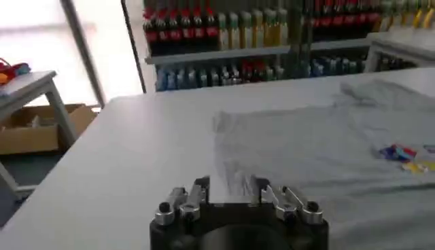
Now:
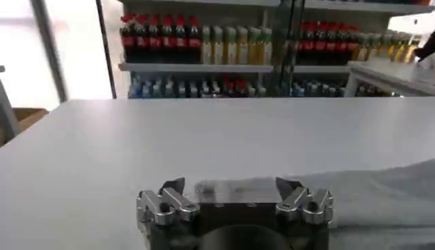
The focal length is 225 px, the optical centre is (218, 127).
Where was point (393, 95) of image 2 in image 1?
[422, 63]
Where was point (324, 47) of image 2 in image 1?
[342, 21]
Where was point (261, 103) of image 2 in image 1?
[274, 86]
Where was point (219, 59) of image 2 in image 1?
[236, 44]
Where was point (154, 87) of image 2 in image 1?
[178, 76]
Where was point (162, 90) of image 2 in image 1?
[186, 78]
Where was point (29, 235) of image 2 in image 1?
[115, 190]
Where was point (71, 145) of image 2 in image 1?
[125, 132]
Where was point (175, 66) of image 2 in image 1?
[195, 56]
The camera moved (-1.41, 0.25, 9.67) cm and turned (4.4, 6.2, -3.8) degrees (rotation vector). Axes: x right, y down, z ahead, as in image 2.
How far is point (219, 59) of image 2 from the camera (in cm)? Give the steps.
In image 1: (236, 44)
Lens distortion: small
Without the rotation = (236, 44) rotated by (-4.4, -6.2, 3.8) degrees = (216, 64)
Disparity in y = 64 − 59 = 5 px, too small to triangulate
Depth ≈ 130.6 cm
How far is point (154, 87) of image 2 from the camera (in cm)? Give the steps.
In image 1: (178, 76)
Lens distortion: small
Without the rotation = (178, 76) rotated by (-4.4, -6.2, 3.8) degrees = (156, 90)
Disparity in y = 90 − 87 = 3 px, too small to triangulate
Depth ≈ 133.0 cm
